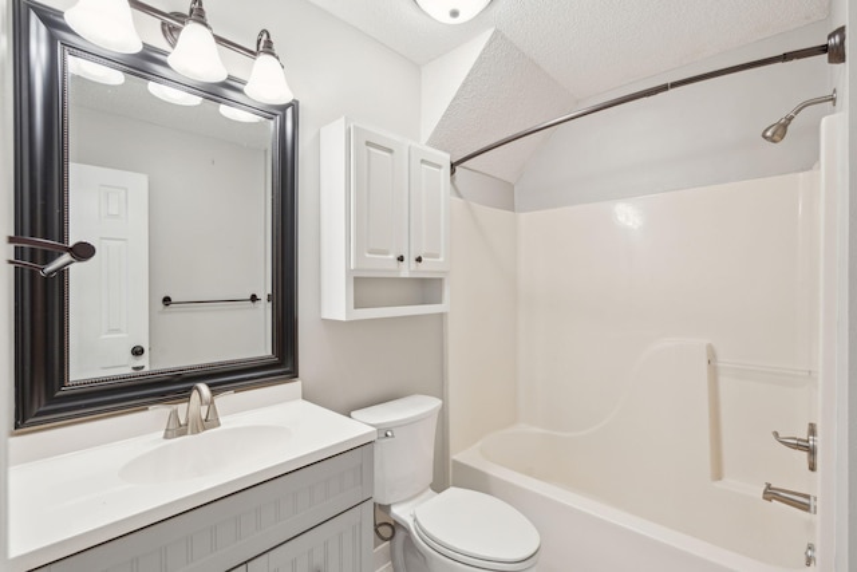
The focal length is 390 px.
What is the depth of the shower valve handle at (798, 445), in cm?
104.7
